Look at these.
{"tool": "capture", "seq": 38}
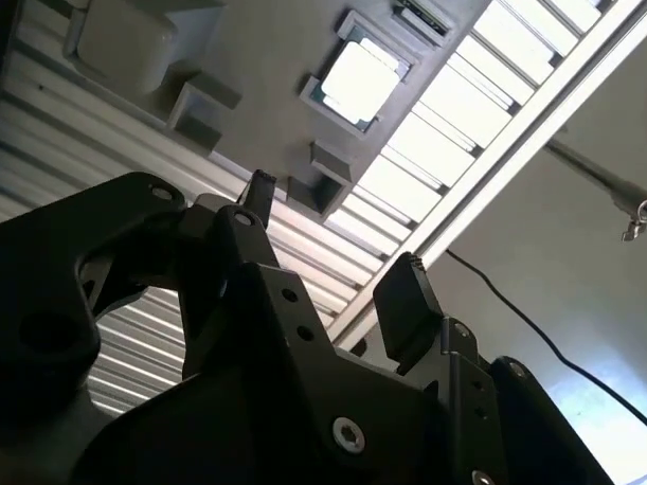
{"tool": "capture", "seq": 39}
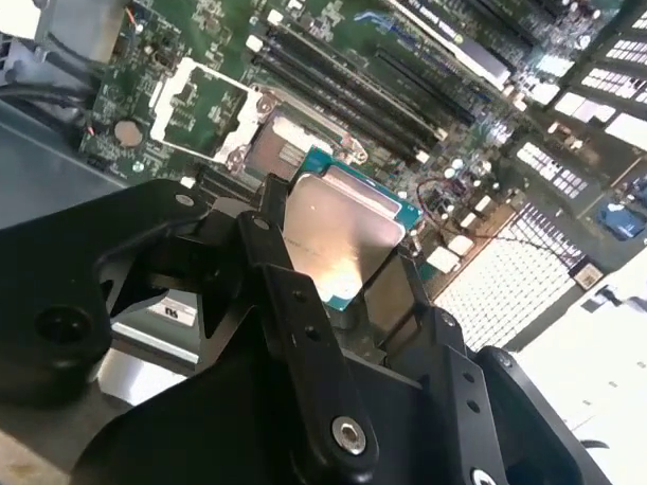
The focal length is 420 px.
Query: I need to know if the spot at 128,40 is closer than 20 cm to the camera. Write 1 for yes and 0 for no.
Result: 0
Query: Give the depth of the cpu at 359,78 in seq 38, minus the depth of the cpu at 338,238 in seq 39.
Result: 13.5 cm
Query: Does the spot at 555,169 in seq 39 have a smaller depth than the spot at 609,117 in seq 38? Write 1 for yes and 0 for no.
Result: 1
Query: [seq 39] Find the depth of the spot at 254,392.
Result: 7.1 cm
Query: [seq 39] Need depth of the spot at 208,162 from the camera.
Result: 33.0 cm
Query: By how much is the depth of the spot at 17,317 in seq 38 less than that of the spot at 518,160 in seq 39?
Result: 25.8 cm
